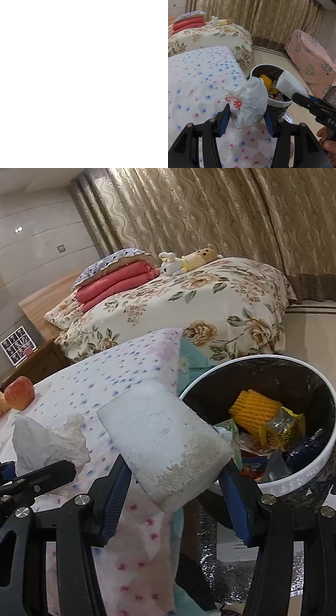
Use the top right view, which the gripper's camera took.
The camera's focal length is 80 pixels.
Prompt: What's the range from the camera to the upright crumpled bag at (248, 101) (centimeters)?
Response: 7.8

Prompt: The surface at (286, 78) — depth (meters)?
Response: 0.137

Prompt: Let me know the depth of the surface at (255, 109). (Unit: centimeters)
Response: 8.2

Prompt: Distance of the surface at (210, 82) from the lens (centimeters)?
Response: 19.1

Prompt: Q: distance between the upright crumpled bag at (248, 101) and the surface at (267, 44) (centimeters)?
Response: 209.7

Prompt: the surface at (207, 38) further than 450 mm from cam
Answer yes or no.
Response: yes

